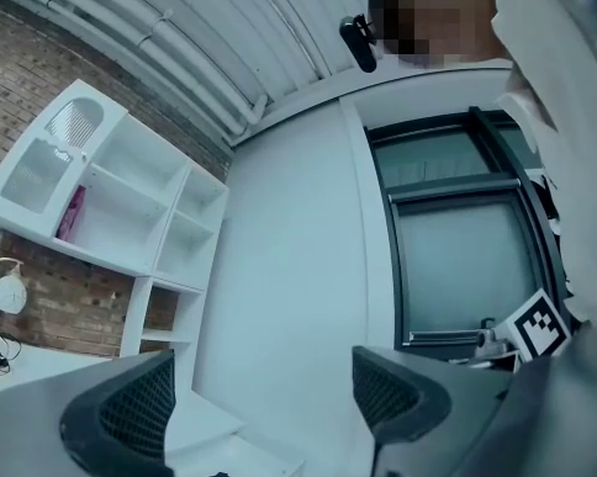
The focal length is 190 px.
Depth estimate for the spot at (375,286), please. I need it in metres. 0.697
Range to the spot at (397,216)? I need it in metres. 1.059
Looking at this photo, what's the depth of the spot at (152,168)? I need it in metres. 0.879
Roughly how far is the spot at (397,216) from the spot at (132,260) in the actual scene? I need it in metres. 1.480
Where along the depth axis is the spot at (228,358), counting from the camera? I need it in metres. 0.837
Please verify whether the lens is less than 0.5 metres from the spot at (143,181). No.
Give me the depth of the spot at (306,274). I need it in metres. 0.861
